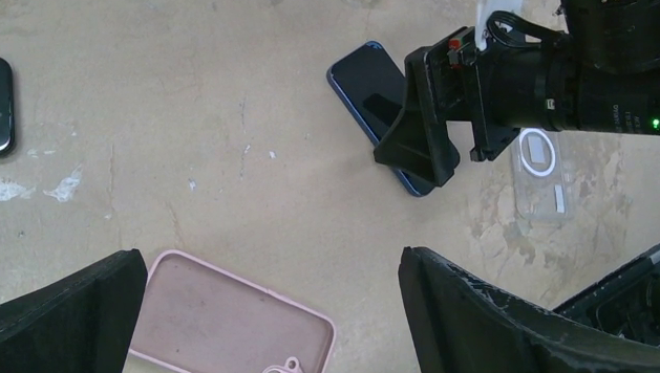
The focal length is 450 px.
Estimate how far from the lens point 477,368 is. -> about 9.4 centimetres
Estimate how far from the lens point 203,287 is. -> about 32.7 centimetres
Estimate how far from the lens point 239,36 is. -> about 37.9 centimetres
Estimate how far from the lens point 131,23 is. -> about 34.0 centimetres
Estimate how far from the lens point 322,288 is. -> about 36.9 centimetres
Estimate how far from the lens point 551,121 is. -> about 30.0 centimetres
